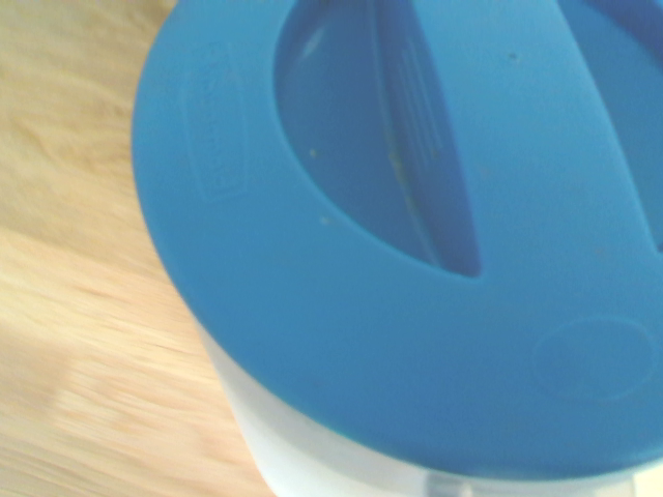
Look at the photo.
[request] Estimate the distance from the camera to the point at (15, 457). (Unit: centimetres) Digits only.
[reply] 37.2
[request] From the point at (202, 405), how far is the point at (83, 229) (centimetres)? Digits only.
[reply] 13.5
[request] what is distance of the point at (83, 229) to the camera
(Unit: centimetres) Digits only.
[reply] 40.3
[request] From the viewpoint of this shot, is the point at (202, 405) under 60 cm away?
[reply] Yes.
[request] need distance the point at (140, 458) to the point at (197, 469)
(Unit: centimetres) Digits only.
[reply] 3.4
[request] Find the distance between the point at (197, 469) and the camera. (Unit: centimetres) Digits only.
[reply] 37.6
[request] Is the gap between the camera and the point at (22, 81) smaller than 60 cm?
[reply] Yes.
